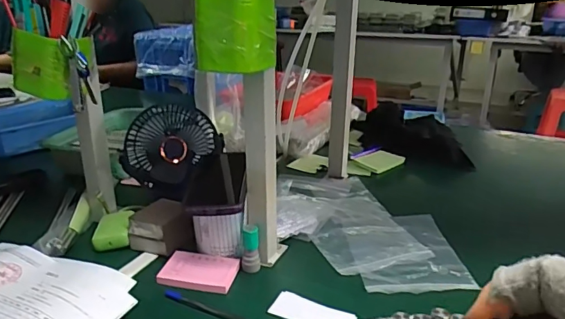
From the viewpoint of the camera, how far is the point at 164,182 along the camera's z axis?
79.7 centimetres

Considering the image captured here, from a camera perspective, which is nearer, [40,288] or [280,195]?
[40,288]

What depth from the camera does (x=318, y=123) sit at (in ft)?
3.908

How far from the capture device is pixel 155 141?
78.0 centimetres

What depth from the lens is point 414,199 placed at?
1.080 m

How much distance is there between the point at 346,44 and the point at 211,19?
0.395 metres

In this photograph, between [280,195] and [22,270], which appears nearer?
[22,270]

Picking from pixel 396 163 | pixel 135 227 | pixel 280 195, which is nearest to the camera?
pixel 135 227

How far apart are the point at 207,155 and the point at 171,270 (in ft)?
0.714

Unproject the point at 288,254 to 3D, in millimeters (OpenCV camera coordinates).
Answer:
(9, 139, 695)

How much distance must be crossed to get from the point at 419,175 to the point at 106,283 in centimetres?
74.1

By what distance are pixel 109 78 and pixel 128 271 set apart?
1164 millimetres

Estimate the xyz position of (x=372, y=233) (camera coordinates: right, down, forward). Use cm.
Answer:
(14.0, 11.6, 75.0)

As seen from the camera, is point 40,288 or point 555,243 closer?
point 40,288

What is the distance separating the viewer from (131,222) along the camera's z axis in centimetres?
69.5

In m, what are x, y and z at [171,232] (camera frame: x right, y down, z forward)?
(-0.158, 0.104, 0.677)

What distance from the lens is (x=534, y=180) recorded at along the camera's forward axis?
916 millimetres

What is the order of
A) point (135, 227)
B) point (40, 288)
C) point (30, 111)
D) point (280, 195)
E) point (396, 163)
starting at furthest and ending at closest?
point (30, 111) → point (396, 163) → point (280, 195) → point (135, 227) → point (40, 288)

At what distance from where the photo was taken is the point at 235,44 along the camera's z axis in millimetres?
494

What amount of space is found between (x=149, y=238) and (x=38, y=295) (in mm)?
179

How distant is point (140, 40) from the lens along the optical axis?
166.2cm

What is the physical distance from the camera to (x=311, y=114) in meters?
1.226
